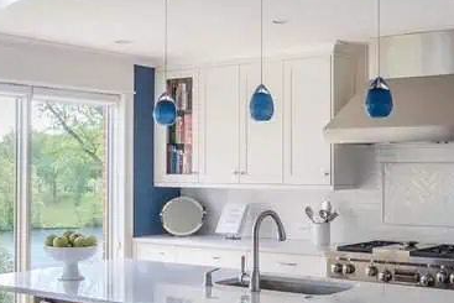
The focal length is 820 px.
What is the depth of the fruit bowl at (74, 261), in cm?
409.8
